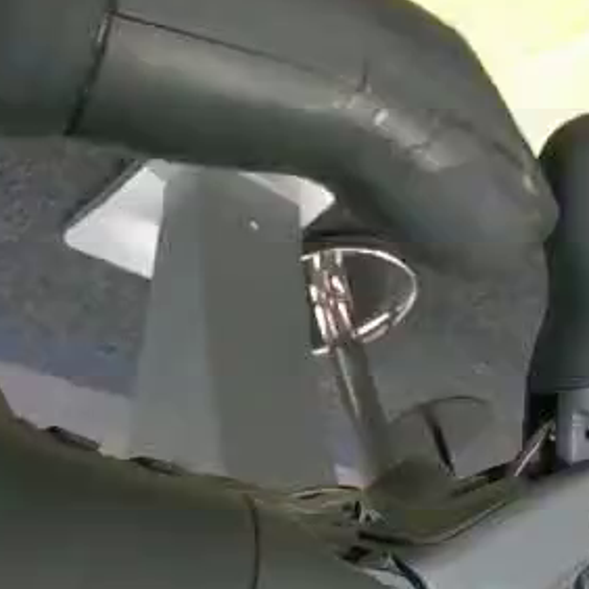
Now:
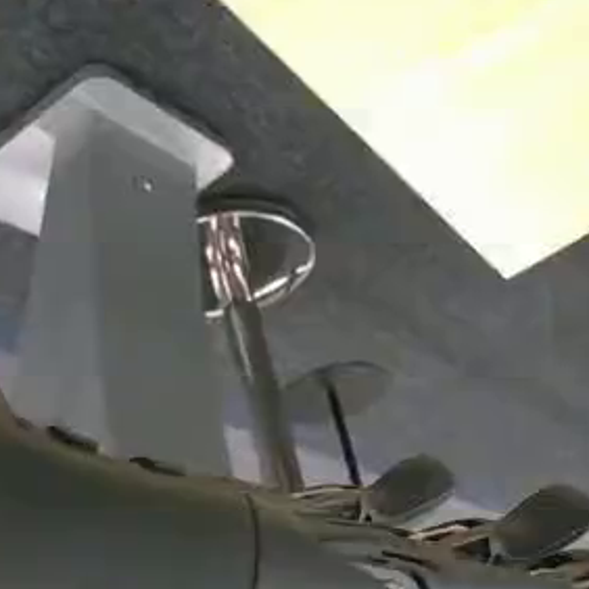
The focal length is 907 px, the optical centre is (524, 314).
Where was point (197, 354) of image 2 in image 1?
[299, 389]
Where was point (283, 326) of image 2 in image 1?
[387, 364]
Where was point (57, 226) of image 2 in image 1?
[168, 268]
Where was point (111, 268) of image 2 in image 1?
[221, 305]
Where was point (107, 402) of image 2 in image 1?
[221, 438]
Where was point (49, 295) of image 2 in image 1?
[162, 334]
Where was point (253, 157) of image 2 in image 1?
[354, 193]
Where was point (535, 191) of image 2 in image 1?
out of view
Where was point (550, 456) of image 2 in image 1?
out of view
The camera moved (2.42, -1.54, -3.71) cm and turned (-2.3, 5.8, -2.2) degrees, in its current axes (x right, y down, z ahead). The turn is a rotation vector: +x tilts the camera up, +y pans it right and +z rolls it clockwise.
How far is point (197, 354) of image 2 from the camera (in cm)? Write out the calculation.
Match in image 1: (299, 389)
Lens distortion: small
Without the rotation = (299, 389) rotated by (2.3, -5.8, 2.2) degrees = (197, 343)
Disparity in y = 343 − 354 = -11 px
Pixels from centre = 343 − 314 = 29 px
Depth = (focal length × move down − pixels from centre × move ahead) / disparity = (907 × (-1.54) − 29 × (-3.71)) / (-11) = (-1396.78 − (-107.59)) / (-11) = -1289.19 / (-11) = 117.2 cm
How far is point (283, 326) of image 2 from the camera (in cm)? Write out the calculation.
Match in image 1: (387, 364)
Lens distortion: small
Without the rotation = (387, 364) rotated by (2.3, -5.8, 2.2) degrees = (290, 321)
Disparity in x = 290 − 283 = 7 px, too small to triangulate
Depth by eye ≈ 185.7 cm
